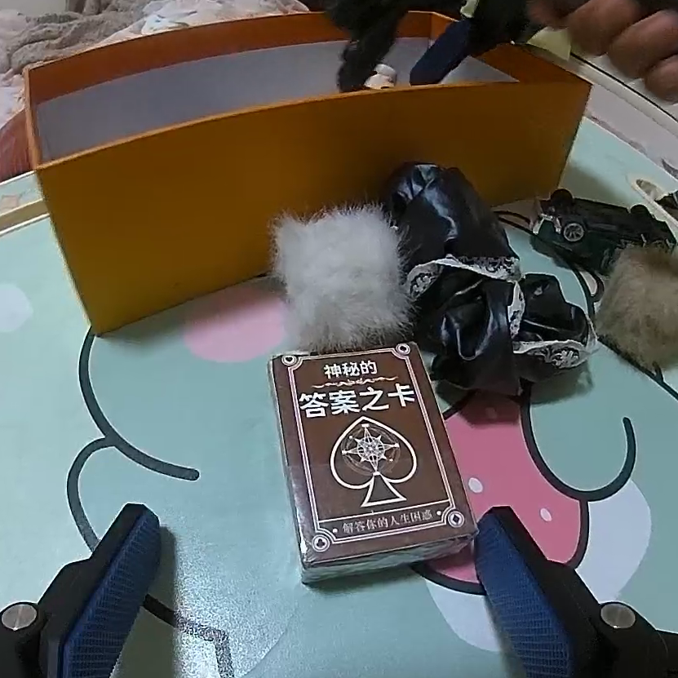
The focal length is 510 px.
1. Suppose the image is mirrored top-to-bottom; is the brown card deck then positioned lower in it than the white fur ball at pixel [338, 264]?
no
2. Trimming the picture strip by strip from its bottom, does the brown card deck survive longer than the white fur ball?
no
